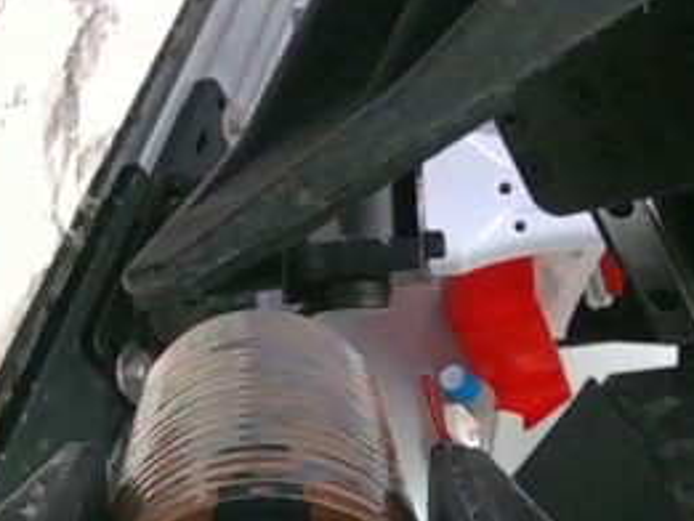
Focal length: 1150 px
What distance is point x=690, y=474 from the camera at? 6.4 inches
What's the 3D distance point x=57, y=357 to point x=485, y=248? 7.8 inches
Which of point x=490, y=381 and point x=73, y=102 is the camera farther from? point x=490, y=381
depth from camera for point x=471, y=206 20.6 inches
